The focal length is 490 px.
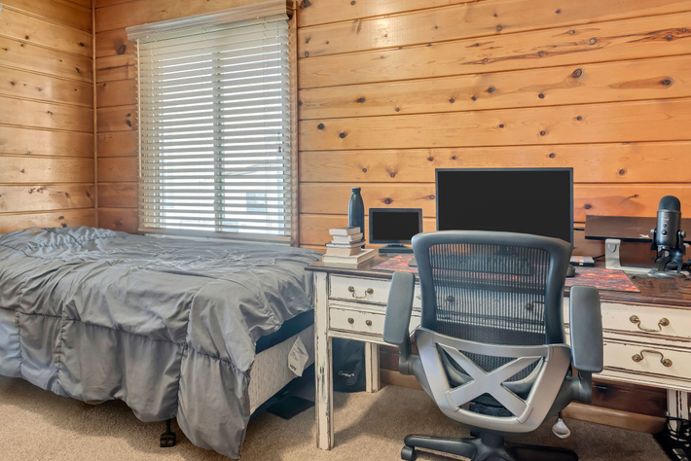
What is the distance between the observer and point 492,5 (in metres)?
2.37

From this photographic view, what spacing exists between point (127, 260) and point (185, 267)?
407mm

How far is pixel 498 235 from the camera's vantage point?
139 centimetres

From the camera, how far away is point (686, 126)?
215 cm

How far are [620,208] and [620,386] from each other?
31.1 inches

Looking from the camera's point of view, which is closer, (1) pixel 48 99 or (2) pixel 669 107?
(2) pixel 669 107

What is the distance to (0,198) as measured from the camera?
285 centimetres

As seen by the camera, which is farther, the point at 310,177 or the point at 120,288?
the point at 310,177

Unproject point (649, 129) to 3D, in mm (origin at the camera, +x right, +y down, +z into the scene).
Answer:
(1311, -442, 2200)

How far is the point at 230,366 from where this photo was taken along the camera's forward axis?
1.82 metres

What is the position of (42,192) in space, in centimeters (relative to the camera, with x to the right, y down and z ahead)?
(-197, -25, 308)

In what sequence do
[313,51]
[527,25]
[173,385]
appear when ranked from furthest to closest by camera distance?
[313,51] → [527,25] → [173,385]

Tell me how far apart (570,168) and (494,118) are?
1.74ft

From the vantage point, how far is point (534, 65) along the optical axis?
233 cm

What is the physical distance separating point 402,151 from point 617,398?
59.1 inches

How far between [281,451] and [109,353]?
82 cm

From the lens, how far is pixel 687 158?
85.0 inches

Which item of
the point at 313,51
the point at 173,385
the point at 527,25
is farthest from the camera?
the point at 313,51

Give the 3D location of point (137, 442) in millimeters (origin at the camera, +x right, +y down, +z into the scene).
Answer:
(-868, 875, 2079)

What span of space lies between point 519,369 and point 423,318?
0.30 m

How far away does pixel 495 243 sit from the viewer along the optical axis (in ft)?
4.58

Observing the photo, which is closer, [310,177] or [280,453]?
[280,453]

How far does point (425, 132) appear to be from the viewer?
8.37ft
